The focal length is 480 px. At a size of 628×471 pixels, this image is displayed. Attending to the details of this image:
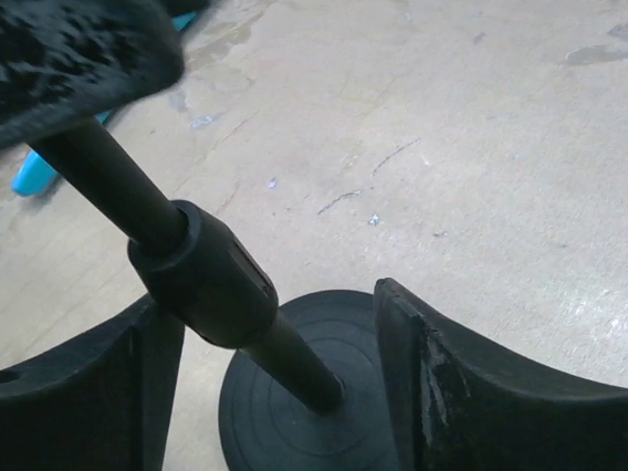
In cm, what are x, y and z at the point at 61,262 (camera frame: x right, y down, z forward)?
(-17.6, 1.9, 32.3)

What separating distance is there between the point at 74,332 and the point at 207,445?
120mm

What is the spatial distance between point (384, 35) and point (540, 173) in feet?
0.48

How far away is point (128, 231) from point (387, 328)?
74 mm

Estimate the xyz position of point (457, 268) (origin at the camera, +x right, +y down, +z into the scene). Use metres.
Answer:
(0.070, 0.016, 0.241)

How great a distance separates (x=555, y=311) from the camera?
0.719ft

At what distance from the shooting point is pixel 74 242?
12.86 inches

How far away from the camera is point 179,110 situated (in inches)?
14.01

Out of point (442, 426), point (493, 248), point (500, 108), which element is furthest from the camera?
point (500, 108)

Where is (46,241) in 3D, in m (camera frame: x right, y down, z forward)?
(-0.194, 0.004, 0.336)

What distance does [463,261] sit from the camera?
0.793 feet

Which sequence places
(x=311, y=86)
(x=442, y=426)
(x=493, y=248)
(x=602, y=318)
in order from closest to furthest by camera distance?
(x=442, y=426) → (x=602, y=318) → (x=493, y=248) → (x=311, y=86)

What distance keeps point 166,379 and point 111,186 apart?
0.06 meters

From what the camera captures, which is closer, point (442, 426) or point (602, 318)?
point (442, 426)

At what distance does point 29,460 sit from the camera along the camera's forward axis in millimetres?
56

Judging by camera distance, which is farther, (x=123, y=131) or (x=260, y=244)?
(x=123, y=131)

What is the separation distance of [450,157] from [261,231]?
0.377ft

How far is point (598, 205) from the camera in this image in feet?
0.77

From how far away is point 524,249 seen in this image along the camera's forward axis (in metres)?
0.24

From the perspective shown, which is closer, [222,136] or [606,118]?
[606,118]

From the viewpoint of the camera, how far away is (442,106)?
0.941 ft

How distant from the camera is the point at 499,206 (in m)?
0.25

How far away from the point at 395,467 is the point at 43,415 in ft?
0.57
